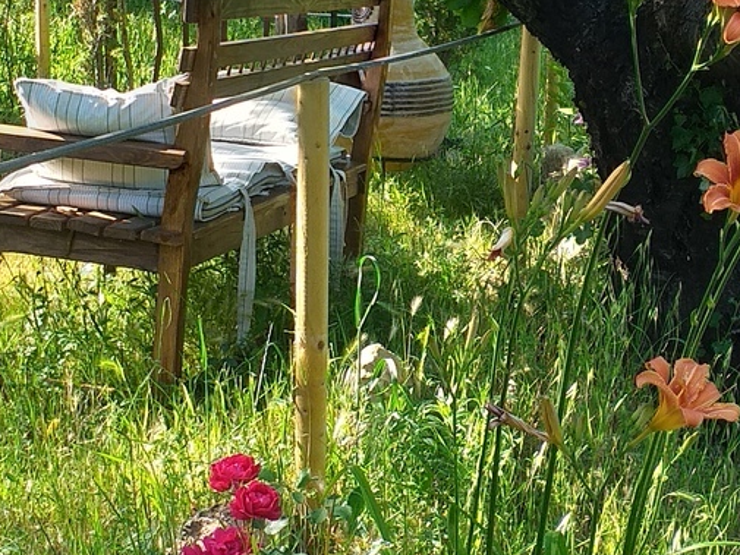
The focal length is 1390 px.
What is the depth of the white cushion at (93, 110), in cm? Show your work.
Edge pixels: (21, 106), (171, 109)
True size ~ 36.7 cm
Size in the image = sqrt((171 - 21)**2 + (109 - 106)**2) = 150 px
Distance = focal length * true size / size in the image = 1390 * 36.7 / 150 = 340.1 cm
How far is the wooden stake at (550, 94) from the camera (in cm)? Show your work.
Edge pixels: (552, 58), (549, 144)
True size ~ 32.7 cm
Size in the image = sqrt((552 - 549)**2 + (144 - 58)**2) = 86 px
Distance = focal length * true size / size in the image = 1390 * 32.7 / 86 = 528.5 cm
